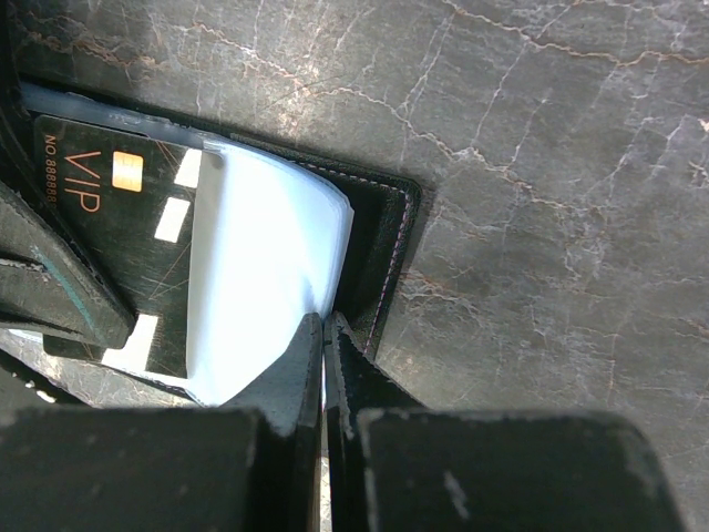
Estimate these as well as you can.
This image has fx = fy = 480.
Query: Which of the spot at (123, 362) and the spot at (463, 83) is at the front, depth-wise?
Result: Should be the spot at (463, 83).
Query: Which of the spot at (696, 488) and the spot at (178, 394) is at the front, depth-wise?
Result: Should be the spot at (696, 488).
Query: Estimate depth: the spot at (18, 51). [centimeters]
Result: I'd estimate 15 cm.
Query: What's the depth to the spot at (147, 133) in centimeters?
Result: Close to 14 cm.
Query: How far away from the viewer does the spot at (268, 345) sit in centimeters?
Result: 16 cm.
